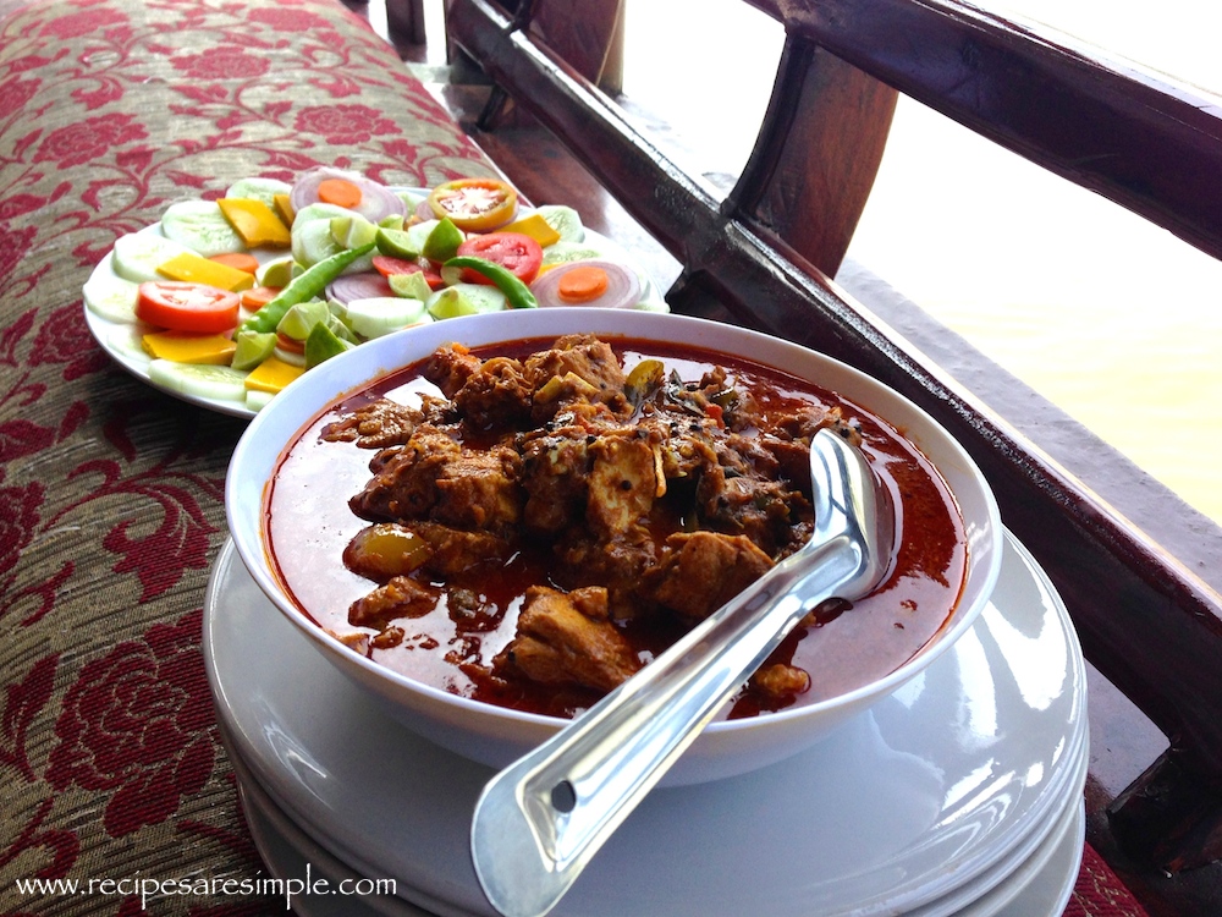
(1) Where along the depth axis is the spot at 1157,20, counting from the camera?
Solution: approximately 71.0 centimetres
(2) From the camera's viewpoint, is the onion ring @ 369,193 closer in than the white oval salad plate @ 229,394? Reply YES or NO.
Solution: NO
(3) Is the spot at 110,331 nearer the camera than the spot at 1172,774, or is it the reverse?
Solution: the spot at 1172,774
